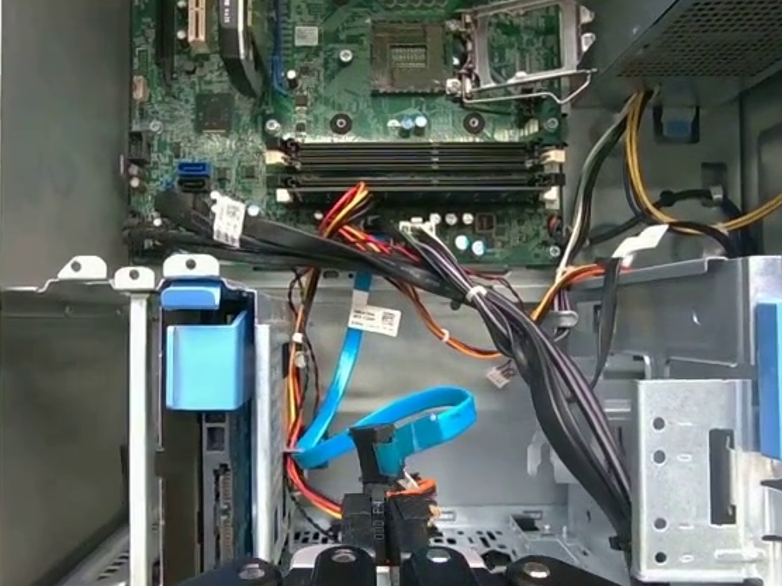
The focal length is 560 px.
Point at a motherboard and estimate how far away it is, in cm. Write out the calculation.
Position in the image: (294, 82)
Endpoints: (131, 114), (561, 114)
Size in the image = 561 - 131 = 430 px
Real size ≈ 24.5 cm
Distance from the camera = focal length × real size / size in the image = 560 × 24.5 / 430 = 31.9 cm
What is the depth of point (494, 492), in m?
0.328
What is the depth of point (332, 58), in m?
0.318
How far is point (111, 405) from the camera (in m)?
0.301
